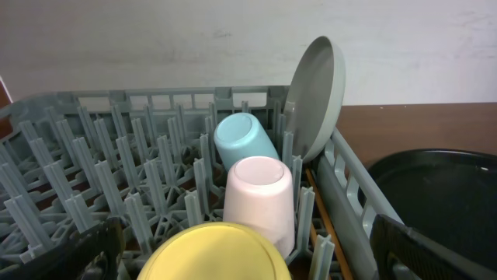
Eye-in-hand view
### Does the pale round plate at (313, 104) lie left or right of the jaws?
Right

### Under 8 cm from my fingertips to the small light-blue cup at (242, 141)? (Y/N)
N

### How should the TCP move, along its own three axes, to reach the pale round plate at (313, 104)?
Right by 9.8 cm; down by 4.9 cm; forward by 30.1 cm

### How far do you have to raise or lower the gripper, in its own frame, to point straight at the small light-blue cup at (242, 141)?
Down by 5.4 cm

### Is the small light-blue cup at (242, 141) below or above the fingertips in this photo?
Above

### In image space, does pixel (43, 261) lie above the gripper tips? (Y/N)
N

